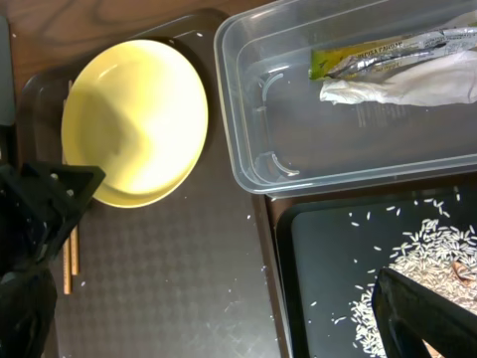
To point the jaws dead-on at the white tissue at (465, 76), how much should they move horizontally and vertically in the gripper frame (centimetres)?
The sideways and vertical offset from the gripper's axis to the white tissue at (465, 76) is 20.2 cm to the right and 3.9 cm up.

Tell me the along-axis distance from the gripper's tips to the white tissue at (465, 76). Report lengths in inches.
The white tissue at (465, 76) lies ahead of the gripper tips, along the gripper axis, by 7.6 in.

